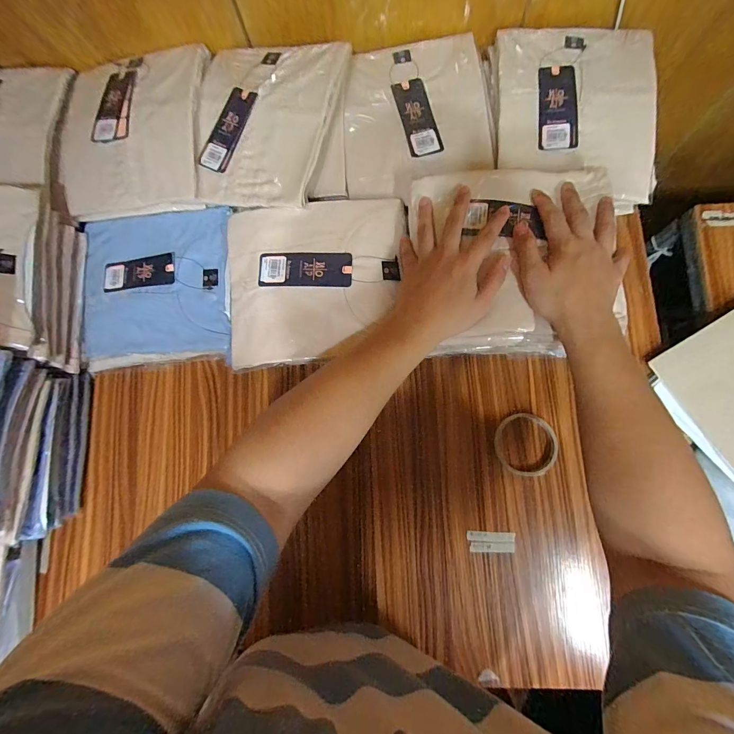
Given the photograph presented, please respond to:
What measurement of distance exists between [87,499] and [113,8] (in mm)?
712

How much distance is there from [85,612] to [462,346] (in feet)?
1.329

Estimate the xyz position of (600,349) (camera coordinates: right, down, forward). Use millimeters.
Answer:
(230, -17, 349)

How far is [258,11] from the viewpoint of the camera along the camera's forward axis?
1.623ft

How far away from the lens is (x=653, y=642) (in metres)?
0.240

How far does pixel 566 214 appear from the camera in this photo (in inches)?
16.76

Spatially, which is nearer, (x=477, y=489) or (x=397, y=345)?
(x=397, y=345)

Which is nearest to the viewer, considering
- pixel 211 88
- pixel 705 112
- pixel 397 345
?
pixel 397 345

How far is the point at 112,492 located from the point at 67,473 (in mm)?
65

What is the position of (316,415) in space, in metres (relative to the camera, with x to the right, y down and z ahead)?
(-0.043, 0.042, 0.308)

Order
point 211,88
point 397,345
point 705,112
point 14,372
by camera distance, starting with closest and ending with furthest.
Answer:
point 397,345, point 14,372, point 211,88, point 705,112

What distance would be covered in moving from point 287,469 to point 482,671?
1.372 ft

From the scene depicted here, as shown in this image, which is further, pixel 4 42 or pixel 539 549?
pixel 4 42

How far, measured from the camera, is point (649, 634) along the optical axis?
0.244m

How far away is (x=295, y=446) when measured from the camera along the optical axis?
295mm

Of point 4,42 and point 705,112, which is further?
point 705,112

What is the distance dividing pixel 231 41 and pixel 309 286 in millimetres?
413

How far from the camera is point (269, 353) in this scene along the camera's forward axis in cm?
45.8

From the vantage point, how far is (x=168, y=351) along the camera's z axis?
515 millimetres

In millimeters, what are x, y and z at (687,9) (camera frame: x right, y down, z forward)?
(457, -510, 506)

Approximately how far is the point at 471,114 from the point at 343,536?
61.8 cm

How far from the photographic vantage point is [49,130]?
530 mm

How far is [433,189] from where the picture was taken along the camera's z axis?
45.3cm
